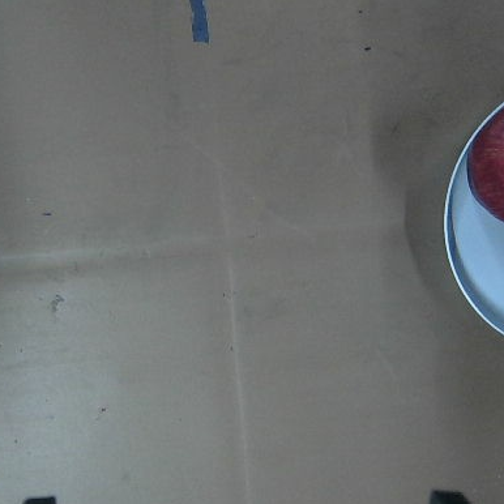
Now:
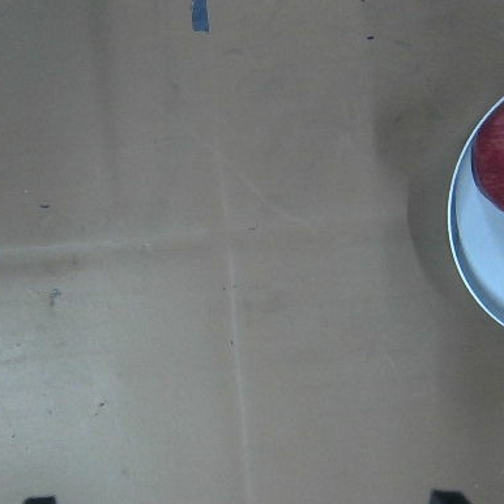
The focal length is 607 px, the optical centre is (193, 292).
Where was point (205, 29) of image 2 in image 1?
[205, 40]
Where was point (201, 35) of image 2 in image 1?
[201, 46]
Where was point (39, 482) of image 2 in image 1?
[41, 486]
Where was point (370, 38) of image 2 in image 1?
[367, 49]
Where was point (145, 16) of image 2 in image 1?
[146, 27]
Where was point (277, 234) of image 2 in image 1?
[276, 241]
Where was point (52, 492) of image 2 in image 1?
[53, 494]
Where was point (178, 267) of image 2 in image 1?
[178, 273]
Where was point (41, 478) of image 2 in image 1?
[42, 482]
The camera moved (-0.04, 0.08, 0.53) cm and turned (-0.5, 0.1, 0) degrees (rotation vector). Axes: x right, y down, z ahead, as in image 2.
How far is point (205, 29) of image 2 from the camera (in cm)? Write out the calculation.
Match in image 1: (205, 40)
Lens distortion: small
Without the rotation = (205, 40) rotated by (0.5, -0.1, 0) degrees = (204, 34)
Shift in y = 34 - 29 = 5 px, too small to triangulate
Depth ≈ 39.0 cm
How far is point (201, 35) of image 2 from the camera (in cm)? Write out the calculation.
Match in image 1: (201, 46)
Lens distortion: small
Without the rotation = (201, 46) rotated by (0.5, -0.1, 0) degrees = (200, 40)
Shift in y = 40 - 35 = 5 px, too small to triangulate
Depth ≈ 39.1 cm
